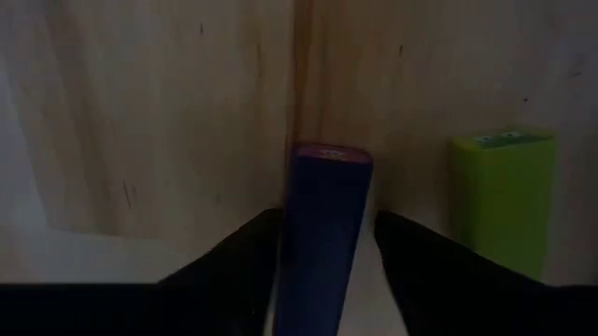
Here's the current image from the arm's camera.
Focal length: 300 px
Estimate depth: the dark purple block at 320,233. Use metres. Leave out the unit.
0.097

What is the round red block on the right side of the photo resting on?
The block on the right is green and box-shaped, not round and red.

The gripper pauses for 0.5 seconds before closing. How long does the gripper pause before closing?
It pauses for 0.5 seconds.

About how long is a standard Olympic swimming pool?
A standard Olympic swimming pool is 50 metres long.

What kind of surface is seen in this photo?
It is a pale wooden surface with visible grain, dimly lit.

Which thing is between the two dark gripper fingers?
The dark purple-blue block

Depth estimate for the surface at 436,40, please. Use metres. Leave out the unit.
0.085

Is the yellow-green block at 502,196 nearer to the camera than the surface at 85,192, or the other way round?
yellow-green block at 502,196

